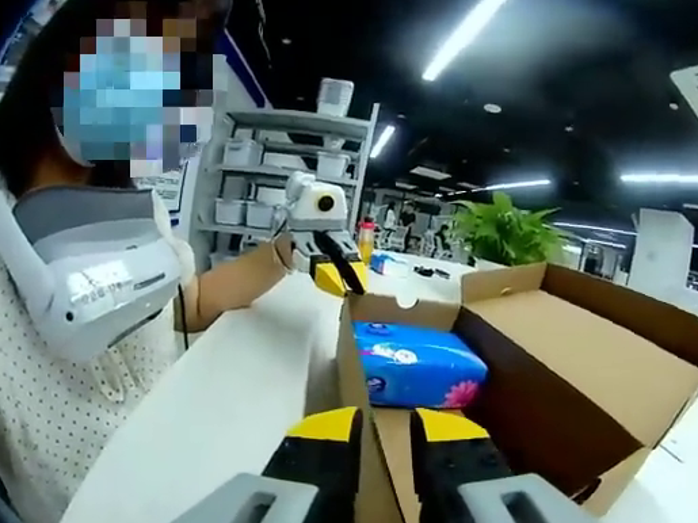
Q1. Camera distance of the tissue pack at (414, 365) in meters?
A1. About 0.25 m from the camera.

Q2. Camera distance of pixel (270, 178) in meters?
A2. About 2.81 m from the camera.

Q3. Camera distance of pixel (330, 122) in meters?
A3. About 2.42 m from the camera.

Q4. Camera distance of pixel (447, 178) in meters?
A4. About 5.13 m from the camera.

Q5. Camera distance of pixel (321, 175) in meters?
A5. About 2.58 m from the camera.

